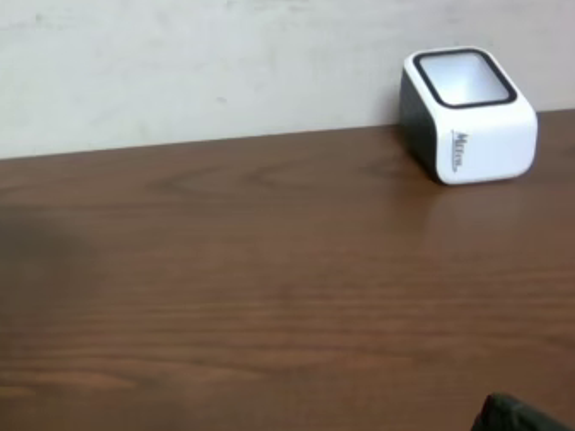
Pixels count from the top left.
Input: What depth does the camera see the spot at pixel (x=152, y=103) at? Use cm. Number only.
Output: 56.9
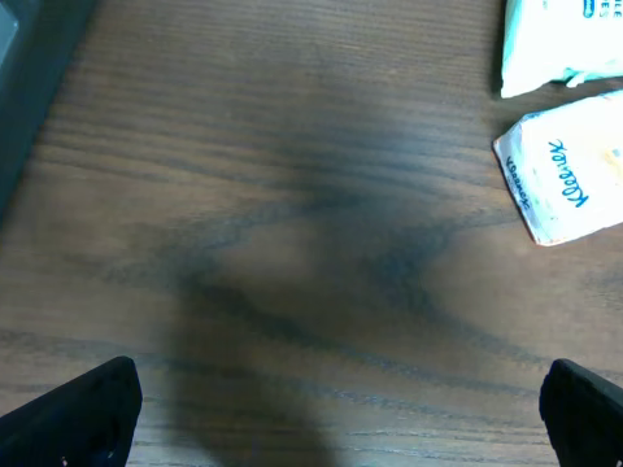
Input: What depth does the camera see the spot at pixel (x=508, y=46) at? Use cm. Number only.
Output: 18.7
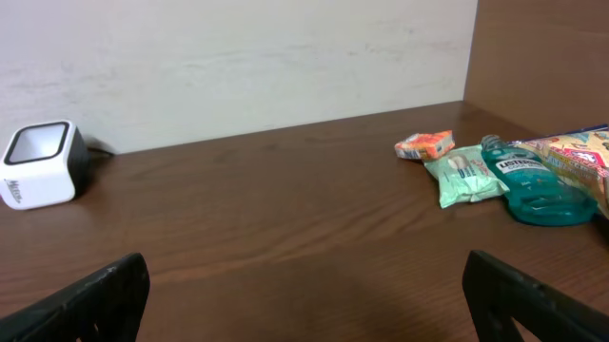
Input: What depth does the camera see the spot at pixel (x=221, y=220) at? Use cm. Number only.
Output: 37.7
